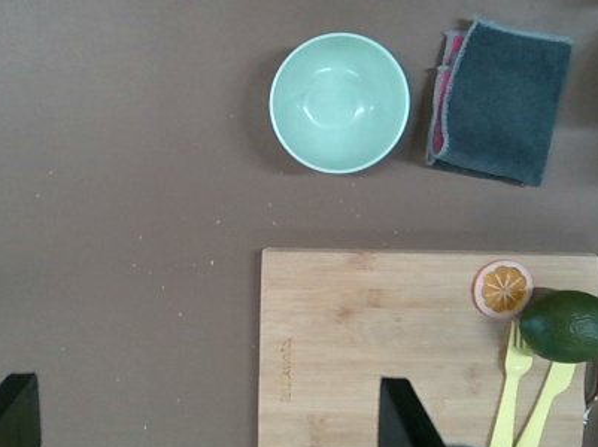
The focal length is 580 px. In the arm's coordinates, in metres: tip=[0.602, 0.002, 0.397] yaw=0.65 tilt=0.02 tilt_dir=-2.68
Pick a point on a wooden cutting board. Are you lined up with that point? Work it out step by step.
Wooden cutting board: pixel (349, 319)
Going straight down, the gripper lands at: (244, 196)
Offset right in the picture ≈ 0.101 m
Offset up in the picture ≈ -0.120 m
Picture right, in the arm's axes = (cos(yaw), sin(yaw)) = (cos(0.65), sin(0.65)) = (0.796, 0.605)
Picture up, in the arm's axes = (-sin(yaw), cos(yaw)) = (-0.605, 0.796)
Move = offset right · picture right + offset up · picture up = 0.101 · (0.796, 0.605) + (-0.120) · (-0.605, 0.796) = (0.153, -0.034) m
Goal = tip + move = (0.602, 0.002) + (0.153, -0.034) = (0.755, -0.032) m
Length of the move = √(0.153² + (-0.034)²) = 0.157 m
Lined up (within 0.02 m)? 0.157 ≥ 0.02, so no
